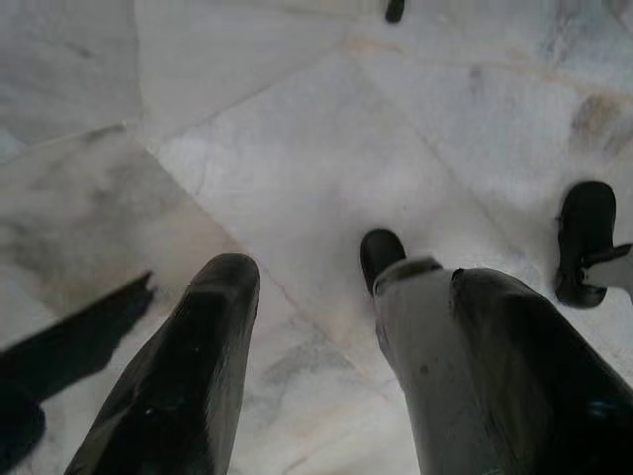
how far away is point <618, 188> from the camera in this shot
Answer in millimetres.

615 millimetres

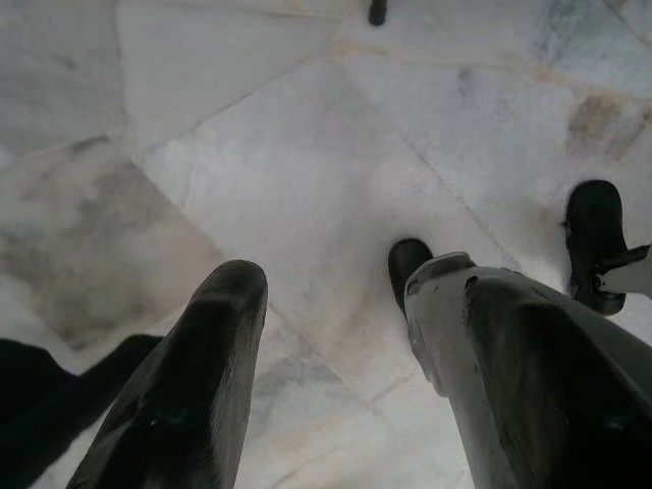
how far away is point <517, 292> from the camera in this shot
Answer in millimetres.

86 millimetres

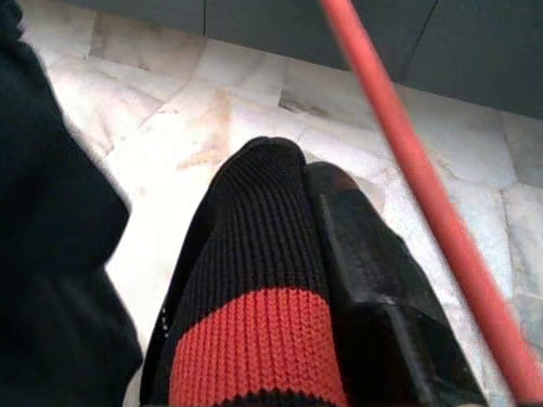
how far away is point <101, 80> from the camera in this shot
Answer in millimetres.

1096 millimetres

